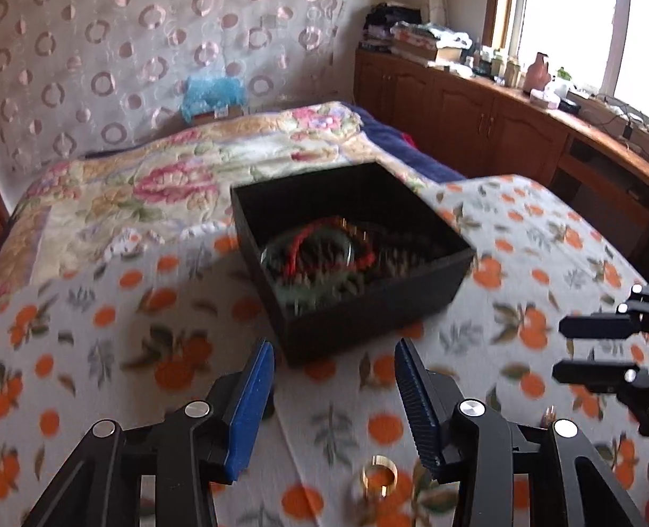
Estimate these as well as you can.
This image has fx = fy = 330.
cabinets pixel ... (484, 117)
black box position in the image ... (378, 297)
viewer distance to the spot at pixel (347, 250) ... 227 millimeters
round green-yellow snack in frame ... no
